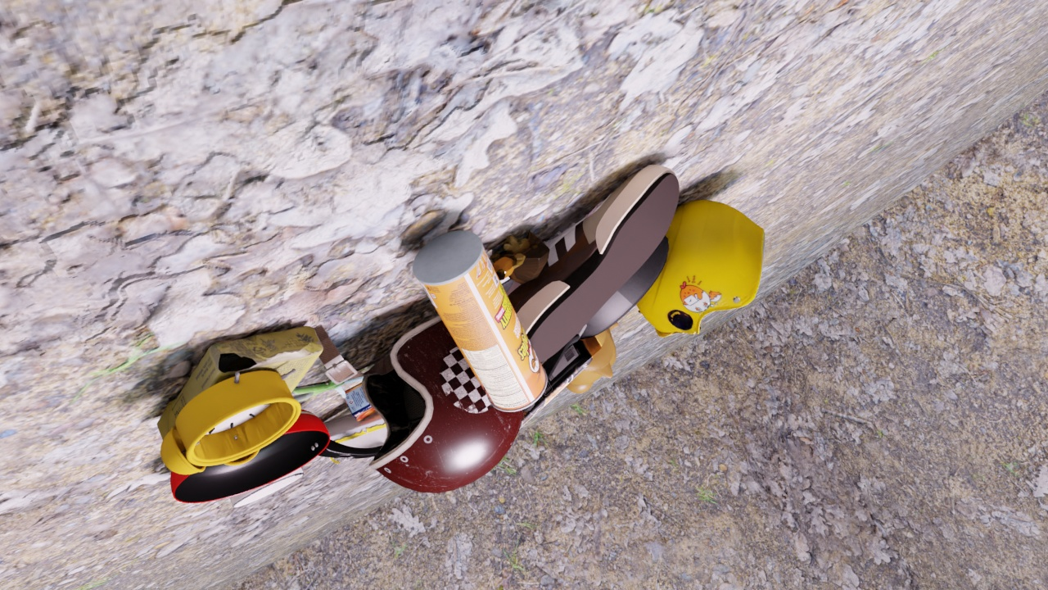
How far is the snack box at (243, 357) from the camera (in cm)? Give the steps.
Edges: (168, 403), (323, 349)
True size across the line of sight ~ 17.4 cm
Size in pixels = sqrt((323 - 168)**2 + (403 - 349)**2) = 164 px
Focal length ~ 750 px
Depth = focal length * true size / size in pixels = 750 * 17.4 / 164 = 79.6 cm
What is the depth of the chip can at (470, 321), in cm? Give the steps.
Edges: (435, 238), (534, 404)
True size across the line of sight ~ 20.9 cm
Size in pixels = sqrt((534 - 435)**2 + (404 - 238)**2) = 193 px
Depth = focal length * true size / size in pixels = 750 * 20.9 / 193 = 81.2 cm
